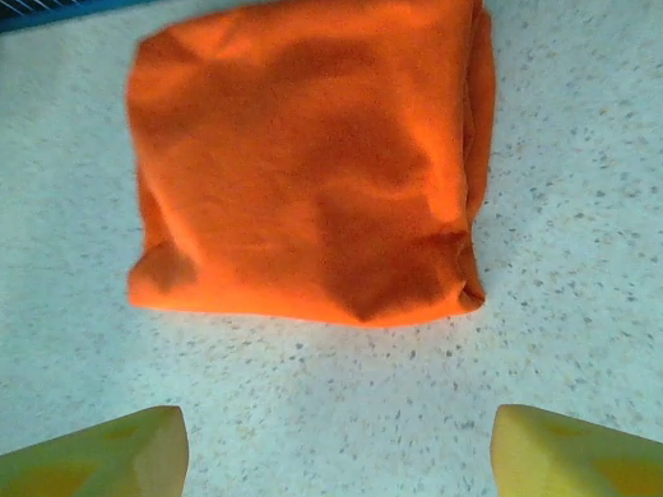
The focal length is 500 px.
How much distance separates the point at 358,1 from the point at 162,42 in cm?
13.8

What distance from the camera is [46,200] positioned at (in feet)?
1.380

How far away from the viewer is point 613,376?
0.792ft

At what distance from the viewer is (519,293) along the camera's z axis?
0.263 m

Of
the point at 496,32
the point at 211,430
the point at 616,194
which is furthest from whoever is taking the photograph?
the point at 211,430

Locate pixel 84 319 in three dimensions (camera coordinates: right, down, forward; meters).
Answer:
(-0.193, 0.055, 0.388)

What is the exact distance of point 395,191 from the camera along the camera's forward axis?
0.879 ft

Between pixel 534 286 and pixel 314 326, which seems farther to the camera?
pixel 314 326

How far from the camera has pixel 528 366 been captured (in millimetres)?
257

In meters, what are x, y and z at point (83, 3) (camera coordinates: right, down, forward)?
(-0.224, -0.222, 0.445)

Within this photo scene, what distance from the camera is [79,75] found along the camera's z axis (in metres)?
0.422

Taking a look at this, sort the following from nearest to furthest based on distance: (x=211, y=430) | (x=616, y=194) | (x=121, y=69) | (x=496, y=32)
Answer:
(x=616, y=194), (x=496, y=32), (x=211, y=430), (x=121, y=69)

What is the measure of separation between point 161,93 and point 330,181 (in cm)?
14.0

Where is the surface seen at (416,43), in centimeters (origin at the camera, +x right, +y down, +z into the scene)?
(4.3, -10.5, 25.4)

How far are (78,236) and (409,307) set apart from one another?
0.287m

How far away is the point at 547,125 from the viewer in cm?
26.7

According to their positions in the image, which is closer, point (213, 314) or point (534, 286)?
point (534, 286)

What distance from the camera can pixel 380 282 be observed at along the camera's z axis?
267 millimetres

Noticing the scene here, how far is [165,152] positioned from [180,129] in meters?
0.017

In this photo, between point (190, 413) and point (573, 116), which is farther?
point (190, 413)

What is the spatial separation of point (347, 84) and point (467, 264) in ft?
0.382

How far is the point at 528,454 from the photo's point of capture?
7.8cm

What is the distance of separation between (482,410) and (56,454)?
0.233 meters
